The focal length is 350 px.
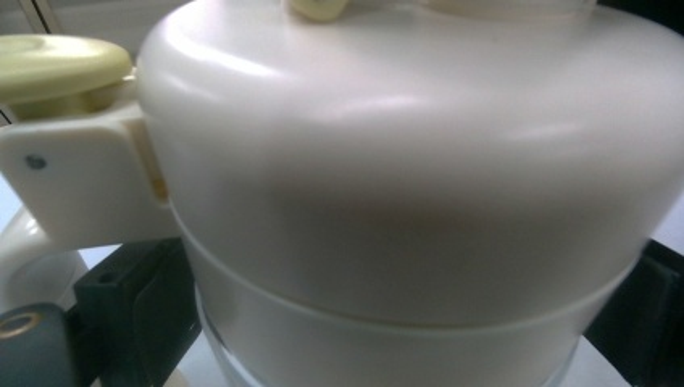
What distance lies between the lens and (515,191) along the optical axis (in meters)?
0.025

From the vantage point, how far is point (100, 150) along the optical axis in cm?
4.4

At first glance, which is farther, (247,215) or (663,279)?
(663,279)

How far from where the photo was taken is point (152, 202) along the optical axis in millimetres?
50

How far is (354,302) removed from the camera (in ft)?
0.097

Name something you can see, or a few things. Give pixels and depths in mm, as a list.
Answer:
- white hinge bracket (76, 181): 45 mm
- white handle (20, 253): 53 mm
- pale yellow knob (57, 68): 42 mm
- white pot (420, 186): 24 mm

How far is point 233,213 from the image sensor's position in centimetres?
2.9

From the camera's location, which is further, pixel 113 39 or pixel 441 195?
pixel 113 39

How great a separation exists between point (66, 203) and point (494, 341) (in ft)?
0.181

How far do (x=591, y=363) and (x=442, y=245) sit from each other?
0.468ft

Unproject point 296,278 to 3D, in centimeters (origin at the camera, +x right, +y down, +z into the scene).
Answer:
(-0.4, 0.7, 3.0)

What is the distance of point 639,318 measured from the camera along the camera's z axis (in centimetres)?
5.4

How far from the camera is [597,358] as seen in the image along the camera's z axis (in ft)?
0.414

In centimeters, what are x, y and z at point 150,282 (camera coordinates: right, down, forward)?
(-3.0, 1.4, 5.4)

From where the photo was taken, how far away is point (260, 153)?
26 millimetres
